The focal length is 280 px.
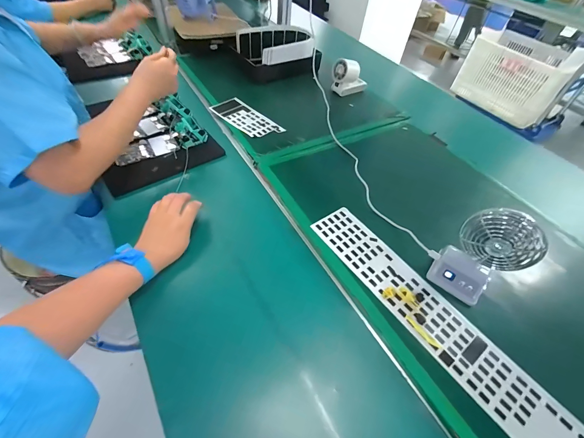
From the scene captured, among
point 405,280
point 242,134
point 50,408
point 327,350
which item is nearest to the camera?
point 50,408

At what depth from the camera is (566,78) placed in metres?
1.643

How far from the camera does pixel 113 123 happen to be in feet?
1.544

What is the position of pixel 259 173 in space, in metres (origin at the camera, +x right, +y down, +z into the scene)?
(-0.072, -0.099, 0.622)

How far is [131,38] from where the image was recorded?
0.894 m

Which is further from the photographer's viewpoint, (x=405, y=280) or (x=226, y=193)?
(x=226, y=193)

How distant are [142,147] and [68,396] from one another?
52.2cm

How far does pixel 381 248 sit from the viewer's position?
0.514 metres

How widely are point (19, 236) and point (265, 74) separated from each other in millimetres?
746

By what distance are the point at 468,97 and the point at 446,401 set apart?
243.9cm

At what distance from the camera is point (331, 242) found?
0.515m

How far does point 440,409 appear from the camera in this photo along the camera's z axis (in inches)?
14.38

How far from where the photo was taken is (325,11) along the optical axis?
72.68 inches

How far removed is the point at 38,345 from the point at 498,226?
55.0 cm

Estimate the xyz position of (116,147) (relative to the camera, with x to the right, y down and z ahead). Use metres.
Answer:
(-0.300, -0.123, 0.484)

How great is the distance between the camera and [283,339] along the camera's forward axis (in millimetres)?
447

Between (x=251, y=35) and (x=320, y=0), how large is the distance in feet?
4.382

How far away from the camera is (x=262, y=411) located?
0.398 metres

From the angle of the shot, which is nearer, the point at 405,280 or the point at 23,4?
the point at 405,280

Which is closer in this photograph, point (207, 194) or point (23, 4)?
point (207, 194)

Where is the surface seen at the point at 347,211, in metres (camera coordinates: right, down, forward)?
(0.111, -0.015, 0.567)

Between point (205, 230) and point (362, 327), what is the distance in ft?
1.058

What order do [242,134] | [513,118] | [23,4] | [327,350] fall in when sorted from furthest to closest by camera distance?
1. [513,118]
2. [23,4]
3. [242,134]
4. [327,350]
